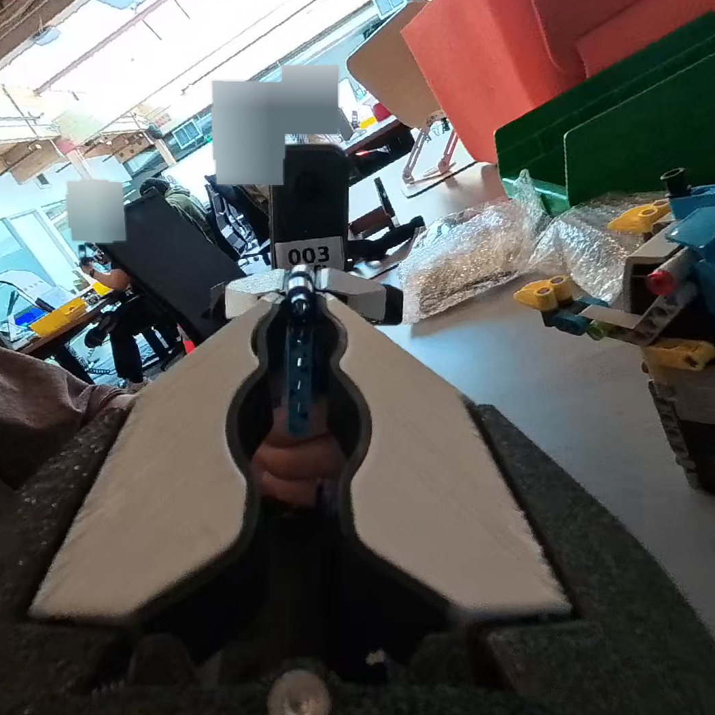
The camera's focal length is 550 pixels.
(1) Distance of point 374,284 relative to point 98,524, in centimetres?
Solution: ~15.7 cm
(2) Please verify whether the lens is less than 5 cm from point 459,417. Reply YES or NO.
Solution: NO
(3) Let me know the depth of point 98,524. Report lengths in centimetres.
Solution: ~7.1 cm
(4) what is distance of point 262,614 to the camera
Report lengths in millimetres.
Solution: ~265 mm
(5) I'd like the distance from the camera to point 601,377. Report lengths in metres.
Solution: ~0.341 m
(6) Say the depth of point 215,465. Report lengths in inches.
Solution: ~3.2 in
